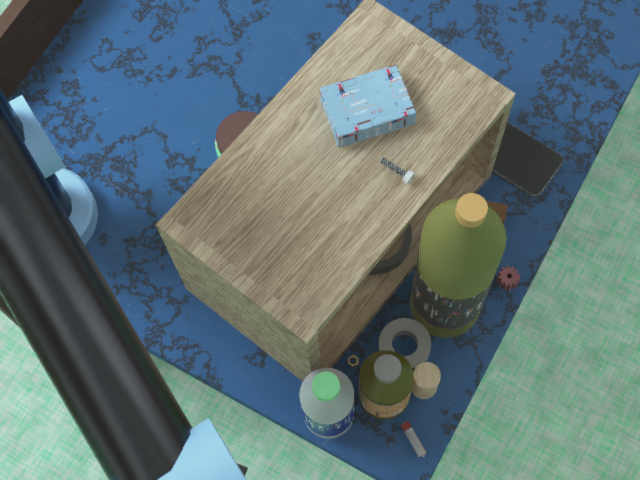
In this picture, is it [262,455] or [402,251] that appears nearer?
[402,251]

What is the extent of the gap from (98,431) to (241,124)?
594mm

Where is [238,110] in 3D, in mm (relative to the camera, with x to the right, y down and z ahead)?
(-111, -177, 1387)

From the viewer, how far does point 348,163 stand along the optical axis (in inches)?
43.80

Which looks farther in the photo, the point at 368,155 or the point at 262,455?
the point at 262,455

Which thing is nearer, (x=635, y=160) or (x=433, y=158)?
(x=433, y=158)

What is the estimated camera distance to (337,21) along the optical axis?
143.3 centimetres

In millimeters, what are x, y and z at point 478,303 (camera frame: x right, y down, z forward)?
(181, 73, 1162)

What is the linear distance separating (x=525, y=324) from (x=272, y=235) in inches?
42.63

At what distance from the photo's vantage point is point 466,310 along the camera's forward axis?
1162 mm

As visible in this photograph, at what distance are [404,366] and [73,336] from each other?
490 millimetres

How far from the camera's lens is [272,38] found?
142.6 centimetres

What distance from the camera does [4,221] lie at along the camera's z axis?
2.448 feet

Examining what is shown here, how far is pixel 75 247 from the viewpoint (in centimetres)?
76.6

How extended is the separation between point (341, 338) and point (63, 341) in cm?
55.3

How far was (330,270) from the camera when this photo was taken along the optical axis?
42.06 inches

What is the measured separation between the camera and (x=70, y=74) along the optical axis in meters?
1.415

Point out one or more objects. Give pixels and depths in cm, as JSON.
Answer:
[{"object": "bolt", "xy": [398, 170], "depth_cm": 109.6}, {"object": "bottle", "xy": [456, 264], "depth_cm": 103.7}]
